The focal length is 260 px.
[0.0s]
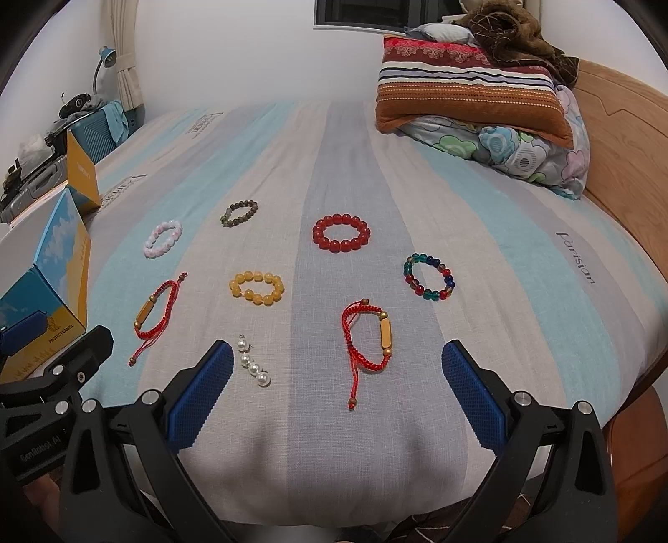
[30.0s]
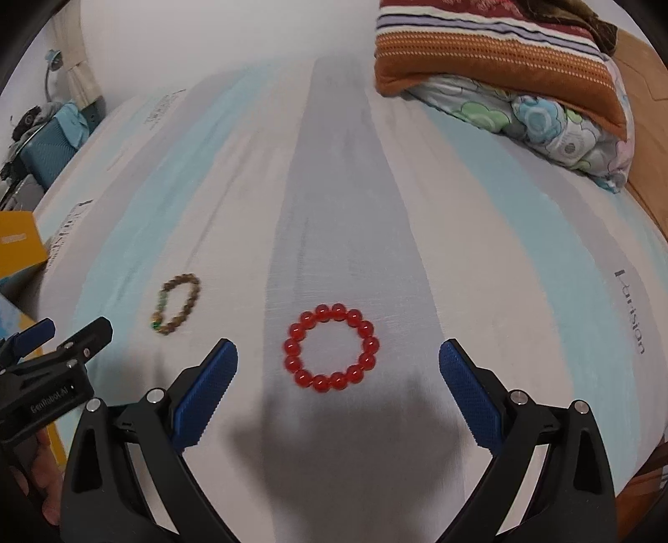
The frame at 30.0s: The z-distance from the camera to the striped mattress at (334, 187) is 31 cm.
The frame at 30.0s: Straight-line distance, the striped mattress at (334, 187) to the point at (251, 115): 35 cm.
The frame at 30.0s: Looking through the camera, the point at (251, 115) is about 47 cm away.
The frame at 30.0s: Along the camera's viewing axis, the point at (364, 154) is 37 cm out.
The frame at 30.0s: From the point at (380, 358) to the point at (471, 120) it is 60 cm.
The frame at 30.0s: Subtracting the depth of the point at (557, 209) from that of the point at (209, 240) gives -4 cm.
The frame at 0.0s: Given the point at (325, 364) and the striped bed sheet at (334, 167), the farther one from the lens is the striped bed sheet at (334, 167).
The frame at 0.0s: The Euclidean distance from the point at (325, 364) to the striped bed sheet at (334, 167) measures 43 cm.
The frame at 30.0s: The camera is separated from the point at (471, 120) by 48 cm.
